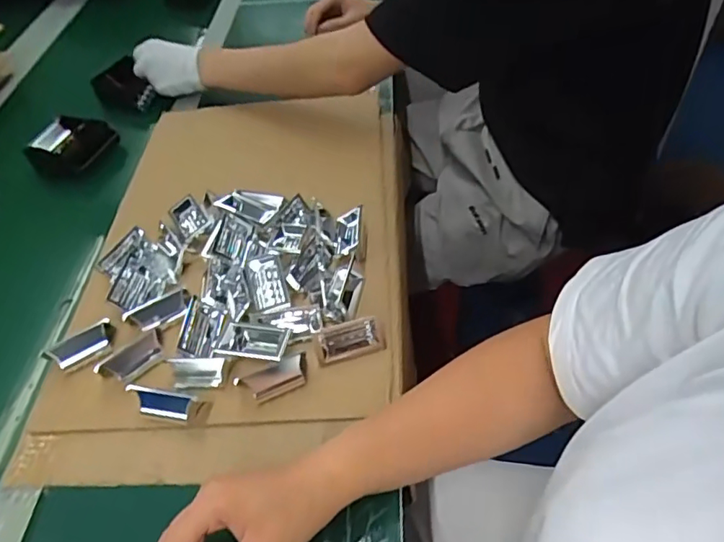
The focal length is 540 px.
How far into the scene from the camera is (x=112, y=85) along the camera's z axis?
0.848m

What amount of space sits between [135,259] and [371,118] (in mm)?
376

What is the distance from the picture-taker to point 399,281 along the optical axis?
1.845 feet

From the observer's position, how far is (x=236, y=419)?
47.1 centimetres

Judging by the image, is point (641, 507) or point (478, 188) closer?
point (641, 507)

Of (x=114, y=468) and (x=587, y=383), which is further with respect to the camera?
(x=114, y=468)

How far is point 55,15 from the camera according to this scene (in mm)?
1072

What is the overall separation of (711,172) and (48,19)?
65.52 inches

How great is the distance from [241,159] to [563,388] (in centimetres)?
59.9

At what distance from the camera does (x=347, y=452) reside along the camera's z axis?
1.292 feet

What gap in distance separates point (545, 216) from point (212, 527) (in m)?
0.684

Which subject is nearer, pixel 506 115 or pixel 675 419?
pixel 675 419

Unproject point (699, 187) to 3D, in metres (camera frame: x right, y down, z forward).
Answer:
(0.937, -0.231, 1.510)

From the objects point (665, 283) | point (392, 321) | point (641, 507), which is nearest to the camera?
point (641, 507)

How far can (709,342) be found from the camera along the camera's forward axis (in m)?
0.263

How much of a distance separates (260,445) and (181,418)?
76 millimetres

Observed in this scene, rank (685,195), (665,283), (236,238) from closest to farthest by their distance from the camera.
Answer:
1. (665,283)
2. (236,238)
3. (685,195)

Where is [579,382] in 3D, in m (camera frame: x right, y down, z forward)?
(0.152, 0.078, 0.381)

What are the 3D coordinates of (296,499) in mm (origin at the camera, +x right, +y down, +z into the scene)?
(-43, 150, 357)

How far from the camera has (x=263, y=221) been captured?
0.622 meters

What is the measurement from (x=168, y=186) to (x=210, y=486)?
599 millimetres

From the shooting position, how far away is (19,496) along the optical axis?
44.7 centimetres

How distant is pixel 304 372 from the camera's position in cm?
48.0
